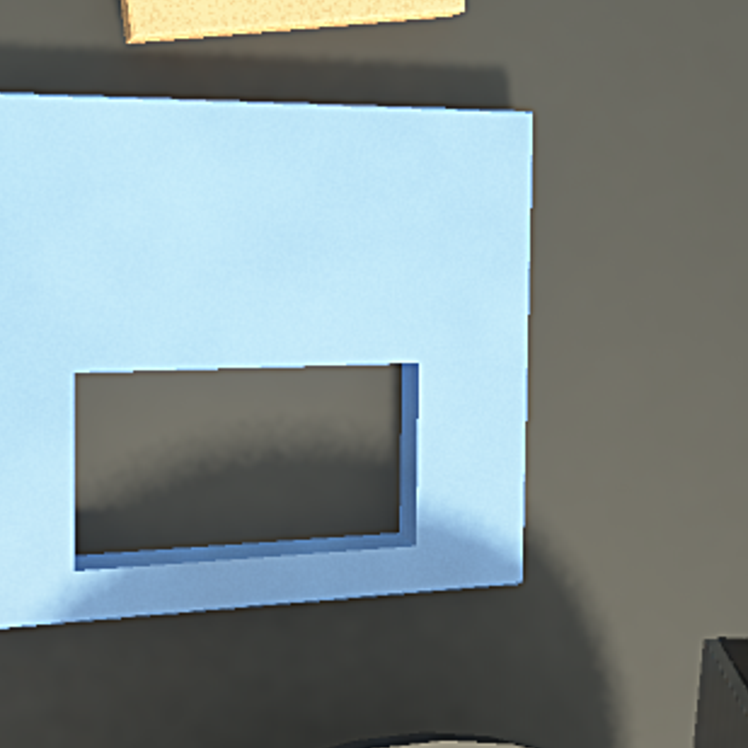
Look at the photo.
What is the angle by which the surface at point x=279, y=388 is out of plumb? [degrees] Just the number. 90
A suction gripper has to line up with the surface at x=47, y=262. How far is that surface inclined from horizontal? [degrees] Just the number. 0
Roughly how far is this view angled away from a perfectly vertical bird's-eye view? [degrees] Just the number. 20
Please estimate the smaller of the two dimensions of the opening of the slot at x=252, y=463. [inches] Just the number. 1.7
